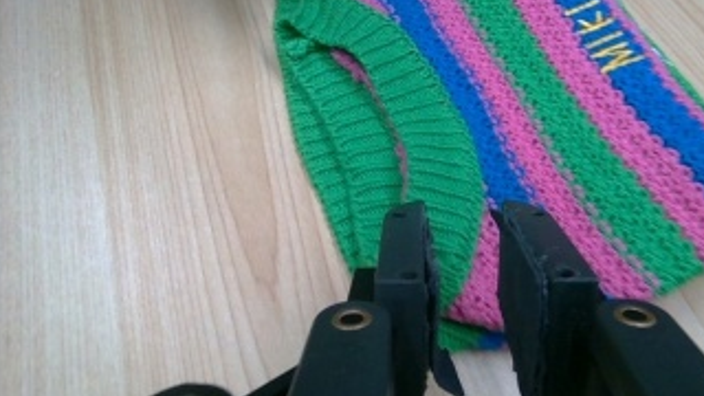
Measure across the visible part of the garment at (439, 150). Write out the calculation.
True size ~ 12.2 cm
Edge pixels: (323, 206), (655, 49)
Size in the image = sqrt((655 - 323)**2 + (206 - 49)**2) = 367 px
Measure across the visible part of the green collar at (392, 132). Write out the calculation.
True size ~ 5.1 cm
Edge pixels: (308, 168), (452, 107)
Size in the image = sqrt((452 - 308)**2 + (168 - 107)**2) = 156 px
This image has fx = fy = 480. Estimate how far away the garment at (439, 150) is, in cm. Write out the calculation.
Distance from the camera = focal length * true size / size in the image = 480 * 12.2 / 367 = 16.0 cm
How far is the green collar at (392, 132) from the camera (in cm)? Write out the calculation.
Distance from the camera = focal length * true size / size in the image = 480 * 5.1 / 156 = 15.7 cm
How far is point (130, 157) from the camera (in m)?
0.150
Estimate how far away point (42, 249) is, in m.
0.133
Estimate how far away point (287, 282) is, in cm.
13.8
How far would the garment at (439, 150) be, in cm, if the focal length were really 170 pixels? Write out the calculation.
Distance from the camera = focal length * true size / size in the image = 170 * 12.2 / 367 = 5.7 cm
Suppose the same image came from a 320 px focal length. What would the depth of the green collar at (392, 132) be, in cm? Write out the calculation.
Distance from the camera = focal length * true size / size in the image = 320 * 5.1 / 156 = 10.5 cm
